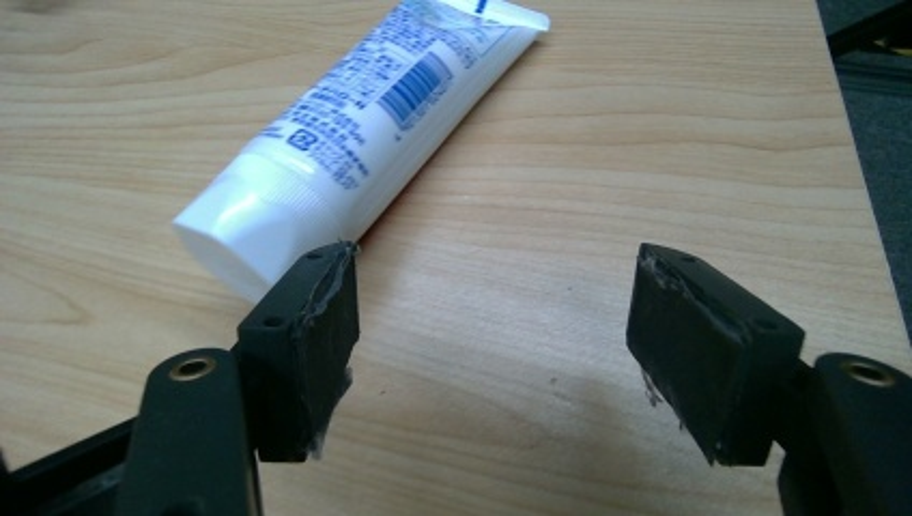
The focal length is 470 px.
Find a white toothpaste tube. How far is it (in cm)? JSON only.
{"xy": [315, 177], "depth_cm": 11.8}
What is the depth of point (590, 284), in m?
0.135
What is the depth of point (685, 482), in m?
0.107
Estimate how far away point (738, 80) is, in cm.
17.2
